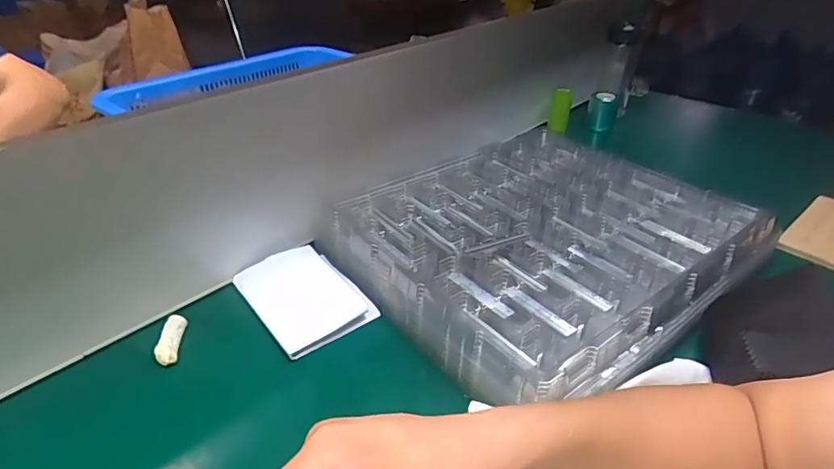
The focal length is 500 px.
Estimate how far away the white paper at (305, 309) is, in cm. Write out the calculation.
Edge pixels: (272, 255), (336, 338)
Actual size ≈ 11.9 cm
Apparent size = sqrt((336 - 272)^2 + (338 - 255)^2) = 105 px
Distance from the camera = focal length * actual size / apparent size = 500 * 11.9 / 105 = 56.7 cm
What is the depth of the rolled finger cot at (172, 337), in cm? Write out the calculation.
Edge pixels: (177, 314), (162, 366)
Actual size ≈ 5.5 cm
Apparent size = sqrt((177 - 162)^2 + (366 - 314)^2) = 54 px
Distance from the camera = focal length * actual size / apparent size = 500 * 5.5 / 54 = 50.9 cm
